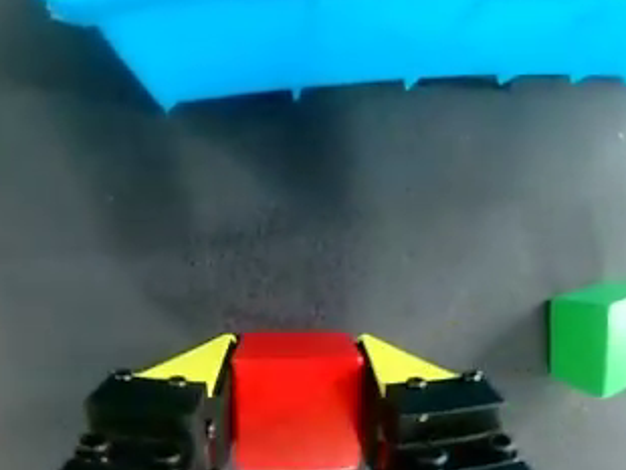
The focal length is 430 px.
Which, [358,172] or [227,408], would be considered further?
[358,172]

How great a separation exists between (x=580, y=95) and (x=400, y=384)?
0.12 meters

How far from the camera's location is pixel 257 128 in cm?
11.8

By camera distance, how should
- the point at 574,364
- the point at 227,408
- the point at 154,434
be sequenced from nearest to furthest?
the point at 154,434
the point at 227,408
the point at 574,364

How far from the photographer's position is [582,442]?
0.410 ft

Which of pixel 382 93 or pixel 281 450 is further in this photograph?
pixel 382 93

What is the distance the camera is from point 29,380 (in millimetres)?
108

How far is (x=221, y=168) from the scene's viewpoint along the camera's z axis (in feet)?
0.38

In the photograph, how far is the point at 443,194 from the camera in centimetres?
12.2

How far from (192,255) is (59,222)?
0.04 meters

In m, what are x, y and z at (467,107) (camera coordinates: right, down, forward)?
(0.049, -0.039, 0.123)

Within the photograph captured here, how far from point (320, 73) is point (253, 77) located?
17 mm

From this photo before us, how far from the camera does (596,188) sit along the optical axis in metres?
0.13

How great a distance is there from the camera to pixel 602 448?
12.6 centimetres

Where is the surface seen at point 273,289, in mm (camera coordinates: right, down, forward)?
(-11, 15, 117)

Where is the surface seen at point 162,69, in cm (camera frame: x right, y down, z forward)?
(-3.4, -3.7, 8.6)

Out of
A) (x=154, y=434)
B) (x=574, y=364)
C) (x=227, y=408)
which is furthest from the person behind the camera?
(x=574, y=364)

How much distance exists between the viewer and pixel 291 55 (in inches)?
3.50

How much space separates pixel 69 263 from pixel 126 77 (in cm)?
5.9

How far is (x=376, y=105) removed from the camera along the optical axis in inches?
4.75

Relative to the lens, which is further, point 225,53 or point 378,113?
point 378,113

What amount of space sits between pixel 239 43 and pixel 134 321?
0.267 ft

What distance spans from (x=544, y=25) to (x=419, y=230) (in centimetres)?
6.7
